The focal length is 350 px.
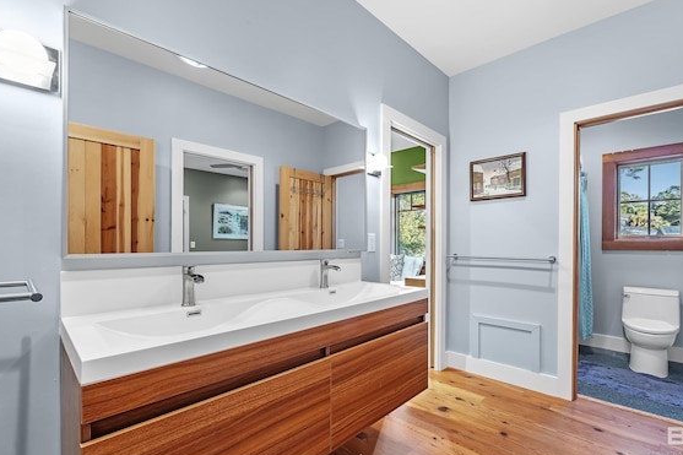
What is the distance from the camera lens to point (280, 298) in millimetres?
1524

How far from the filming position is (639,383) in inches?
103

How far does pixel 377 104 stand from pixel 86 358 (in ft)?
6.73

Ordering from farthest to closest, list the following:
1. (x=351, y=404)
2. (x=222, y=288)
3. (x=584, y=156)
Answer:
(x=584, y=156) > (x=222, y=288) > (x=351, y=404)

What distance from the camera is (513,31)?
242cm

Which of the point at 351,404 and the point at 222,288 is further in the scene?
the point at 222,288

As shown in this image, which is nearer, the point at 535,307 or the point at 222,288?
the point at 222,288

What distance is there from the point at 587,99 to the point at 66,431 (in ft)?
10.2

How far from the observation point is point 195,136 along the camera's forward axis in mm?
1472

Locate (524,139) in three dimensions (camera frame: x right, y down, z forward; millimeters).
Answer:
(1398, -674, 2627)

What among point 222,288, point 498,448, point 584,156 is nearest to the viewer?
point 222,288

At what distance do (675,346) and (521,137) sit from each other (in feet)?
7.54

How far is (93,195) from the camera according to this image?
1211 millimetres

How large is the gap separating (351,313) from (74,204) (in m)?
0.99

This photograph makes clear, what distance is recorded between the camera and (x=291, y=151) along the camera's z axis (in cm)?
184

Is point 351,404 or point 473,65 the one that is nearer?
point 351,404

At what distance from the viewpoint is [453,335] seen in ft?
9.94

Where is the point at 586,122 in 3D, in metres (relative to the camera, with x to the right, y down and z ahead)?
(1.70, -0.73, 2.36)

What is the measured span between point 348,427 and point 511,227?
203 centimetres

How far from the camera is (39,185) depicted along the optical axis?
1.10m

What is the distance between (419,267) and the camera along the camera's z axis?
14.7ft

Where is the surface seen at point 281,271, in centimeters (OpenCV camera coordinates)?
(-29, 22, 178)

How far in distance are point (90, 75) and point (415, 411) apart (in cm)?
237
